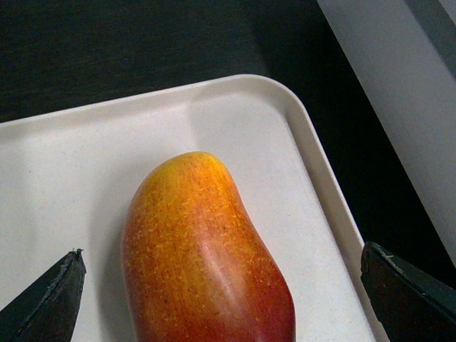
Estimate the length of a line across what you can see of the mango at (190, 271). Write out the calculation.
Actual span ≈ 5.6 cm
Edge pixels: (125, 284), (271, 257)
Apparent span = √((271 - 125)² + (284 - 257)²) = 148 px
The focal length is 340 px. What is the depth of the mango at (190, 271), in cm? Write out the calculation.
Distance = focal length × actual span / apparent span = 340 × 5.6 / 148 = 12.9 cm
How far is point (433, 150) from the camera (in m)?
0.146
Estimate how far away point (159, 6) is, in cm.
24.2
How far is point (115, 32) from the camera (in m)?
0.233
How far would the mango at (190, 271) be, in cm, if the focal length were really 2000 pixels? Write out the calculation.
Distance = focal length × actual span / apparent span = 2000 × 5.6 / 148 = 75.7 cm
